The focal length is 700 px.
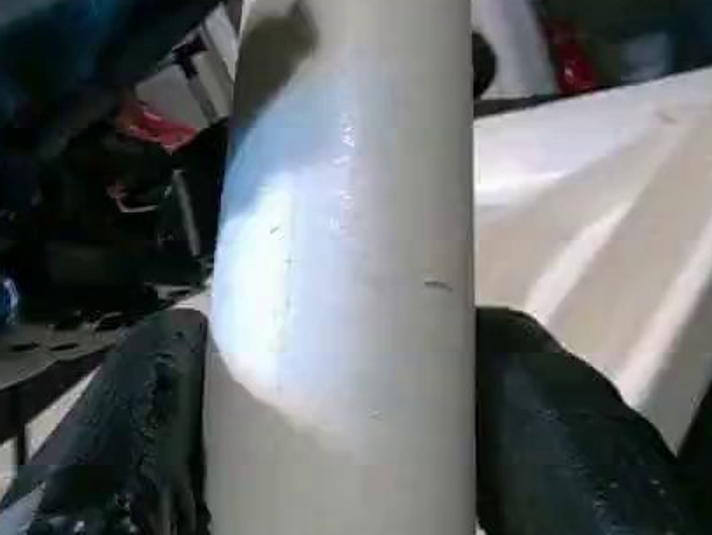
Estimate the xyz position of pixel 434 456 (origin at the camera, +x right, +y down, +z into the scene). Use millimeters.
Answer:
(9, 23, 84)

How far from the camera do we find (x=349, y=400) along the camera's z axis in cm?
8.3

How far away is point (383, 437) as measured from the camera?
82 mm

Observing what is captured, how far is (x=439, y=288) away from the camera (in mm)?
92

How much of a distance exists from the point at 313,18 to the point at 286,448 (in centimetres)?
6.0

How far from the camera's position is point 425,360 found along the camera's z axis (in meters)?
0.087

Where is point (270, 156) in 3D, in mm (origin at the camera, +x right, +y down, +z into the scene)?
(-12, -15, 98)

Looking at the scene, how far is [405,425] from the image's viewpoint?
84 millimetres

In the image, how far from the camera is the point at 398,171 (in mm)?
94

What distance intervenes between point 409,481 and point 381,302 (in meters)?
0.022

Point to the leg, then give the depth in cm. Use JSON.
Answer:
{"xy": [346, 316], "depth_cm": 8.6}

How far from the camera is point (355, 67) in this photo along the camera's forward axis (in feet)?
0.321

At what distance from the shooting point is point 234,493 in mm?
82
